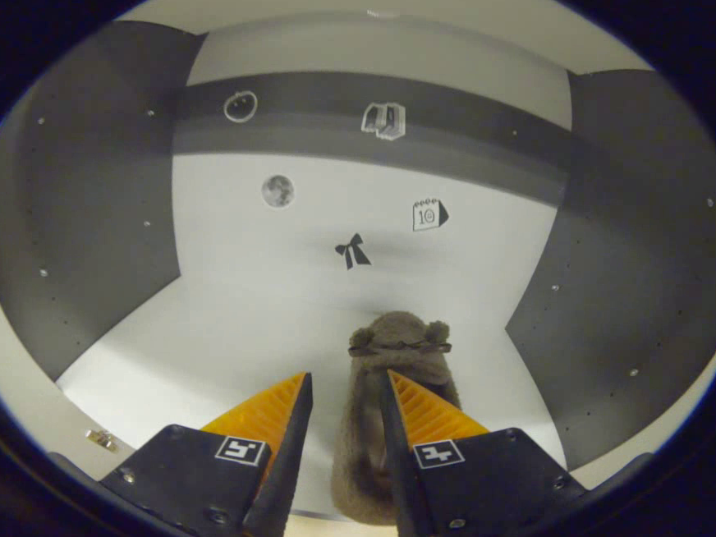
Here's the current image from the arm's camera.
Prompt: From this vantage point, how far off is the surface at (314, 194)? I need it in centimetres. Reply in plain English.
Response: The surface at (314, 194) sits about 26.9 cm away.

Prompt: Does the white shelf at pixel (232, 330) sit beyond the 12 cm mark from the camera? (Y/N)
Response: Y

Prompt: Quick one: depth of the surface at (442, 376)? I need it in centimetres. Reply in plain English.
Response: Approximately 15.3 cm.

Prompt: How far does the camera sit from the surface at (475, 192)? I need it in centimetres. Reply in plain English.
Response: 25.1 cm or so.

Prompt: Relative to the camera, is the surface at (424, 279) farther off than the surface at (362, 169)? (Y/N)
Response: Y

